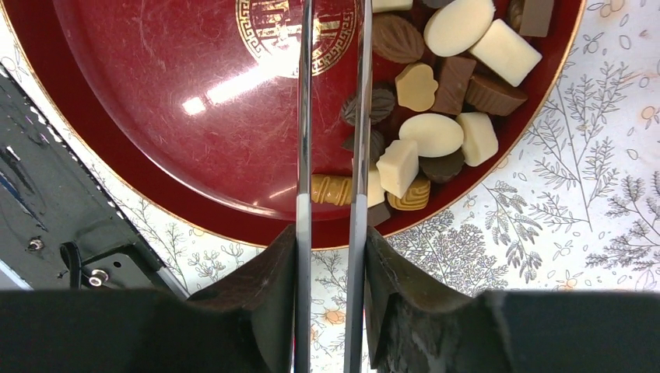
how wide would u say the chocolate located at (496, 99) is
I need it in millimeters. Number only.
21
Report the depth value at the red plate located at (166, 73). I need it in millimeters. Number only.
210
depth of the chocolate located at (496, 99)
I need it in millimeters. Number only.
193
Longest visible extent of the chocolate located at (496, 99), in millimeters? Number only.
32
